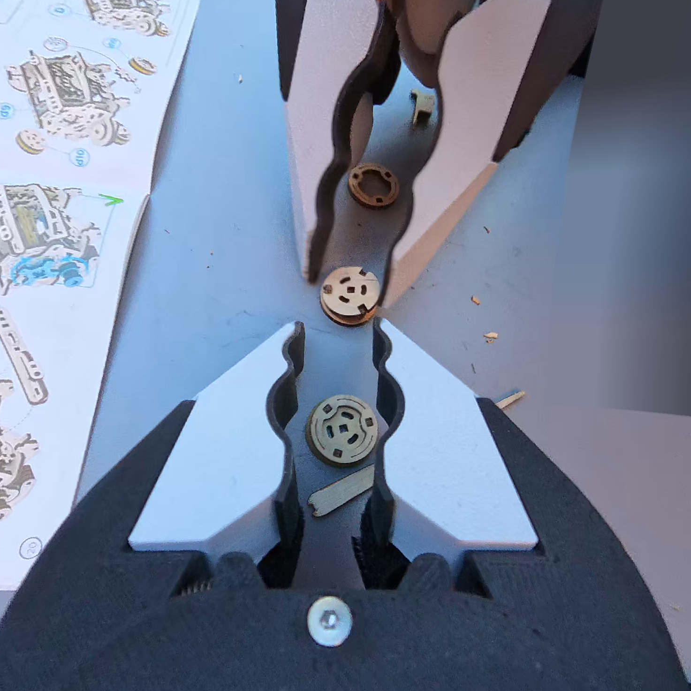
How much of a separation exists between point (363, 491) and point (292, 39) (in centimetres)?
15.9

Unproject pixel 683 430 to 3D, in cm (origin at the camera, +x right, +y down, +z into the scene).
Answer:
(16.0, 4.1, 17.9)

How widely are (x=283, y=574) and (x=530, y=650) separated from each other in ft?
0.34

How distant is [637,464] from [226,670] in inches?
7.58

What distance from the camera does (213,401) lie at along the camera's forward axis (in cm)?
9.4

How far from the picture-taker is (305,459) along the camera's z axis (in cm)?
14.5

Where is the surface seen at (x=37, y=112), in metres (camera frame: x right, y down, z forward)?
(-0.134, -0.101, 0.168)

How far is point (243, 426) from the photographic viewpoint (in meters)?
0.09

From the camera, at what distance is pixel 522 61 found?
113 mm

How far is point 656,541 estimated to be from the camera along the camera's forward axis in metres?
0.16

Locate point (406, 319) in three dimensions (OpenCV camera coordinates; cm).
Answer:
(2.8, -1.1, 17.2)

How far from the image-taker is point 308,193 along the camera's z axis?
14.3cm

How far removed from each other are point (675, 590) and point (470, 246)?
0.564ft

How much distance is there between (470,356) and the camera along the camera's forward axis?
172 mm

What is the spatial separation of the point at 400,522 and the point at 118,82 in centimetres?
22.4

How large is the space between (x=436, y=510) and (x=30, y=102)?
230mm

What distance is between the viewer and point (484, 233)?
7.72 inches

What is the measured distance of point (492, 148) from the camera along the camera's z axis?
0.401ft
